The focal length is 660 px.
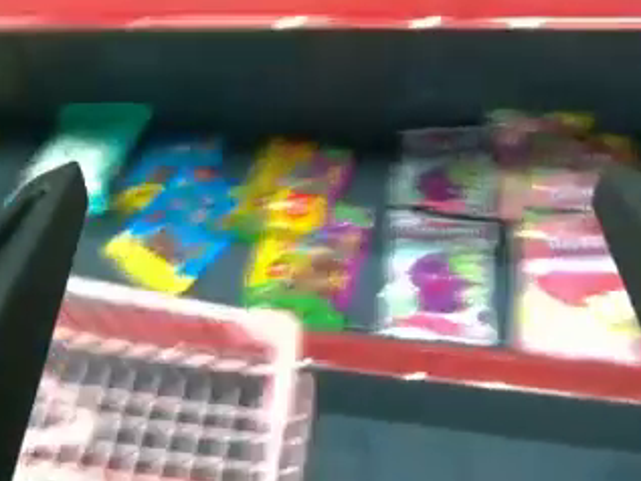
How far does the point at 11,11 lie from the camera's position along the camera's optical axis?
405 millimetres

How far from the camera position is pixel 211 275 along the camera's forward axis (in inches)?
29.12

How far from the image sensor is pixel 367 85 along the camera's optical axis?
80.9cm

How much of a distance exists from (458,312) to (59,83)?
24.65 inches

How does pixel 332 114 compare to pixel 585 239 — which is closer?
pixel 585 239

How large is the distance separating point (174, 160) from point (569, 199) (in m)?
0.476

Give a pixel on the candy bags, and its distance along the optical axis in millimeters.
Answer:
(435, 261), 699 millimeters

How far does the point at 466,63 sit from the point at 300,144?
22.8cm

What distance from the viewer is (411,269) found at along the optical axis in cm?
69.7

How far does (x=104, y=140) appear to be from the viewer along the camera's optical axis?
2.848ft

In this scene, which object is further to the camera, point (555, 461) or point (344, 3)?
point (555, 461)

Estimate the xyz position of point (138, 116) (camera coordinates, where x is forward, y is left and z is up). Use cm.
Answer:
(88.1, 24.7, 16.9)

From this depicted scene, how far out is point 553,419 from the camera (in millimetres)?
995

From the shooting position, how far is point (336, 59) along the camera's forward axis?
789mm

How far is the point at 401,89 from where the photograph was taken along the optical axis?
80.6 centimetres

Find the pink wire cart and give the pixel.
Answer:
(172, 415)

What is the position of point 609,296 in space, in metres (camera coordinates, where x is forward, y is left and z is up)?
(0.656, -0.284, -0.054)

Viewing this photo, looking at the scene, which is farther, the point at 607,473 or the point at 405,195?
the point at 607,473

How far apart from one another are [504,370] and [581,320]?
0.089 meters
